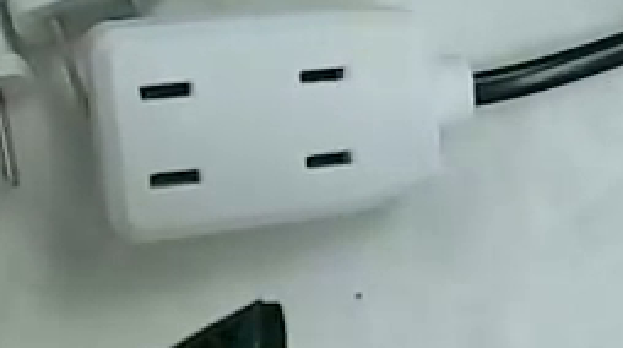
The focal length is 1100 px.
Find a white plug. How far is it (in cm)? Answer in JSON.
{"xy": [275, 118], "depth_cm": 15.8}
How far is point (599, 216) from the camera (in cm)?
18.3
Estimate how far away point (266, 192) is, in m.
0.161
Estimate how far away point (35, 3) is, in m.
0.172
